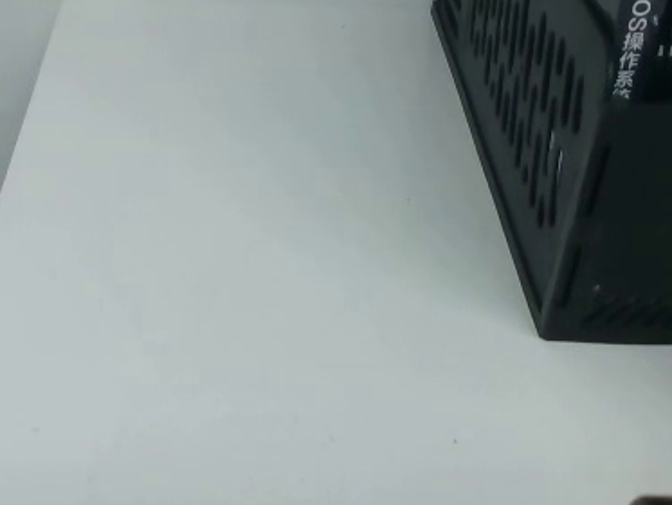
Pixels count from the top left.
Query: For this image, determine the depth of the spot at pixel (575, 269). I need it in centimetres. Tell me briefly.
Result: In camera coordinates, the spot at pixel (575, 269) has a depth of 36.9cm.
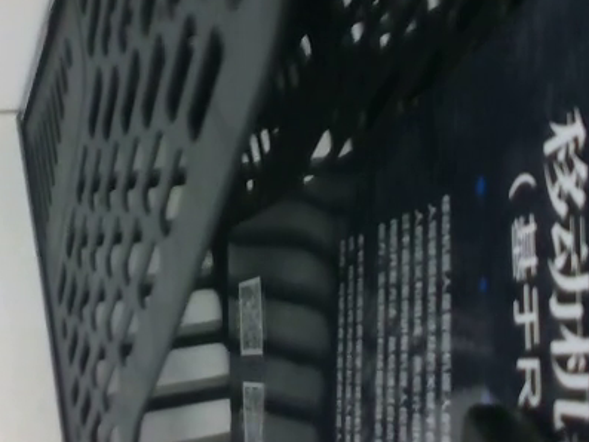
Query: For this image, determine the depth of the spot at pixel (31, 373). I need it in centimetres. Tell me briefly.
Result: In camera coordinates, the spot at pixel (31, 373) has a depth of 37.4cm.
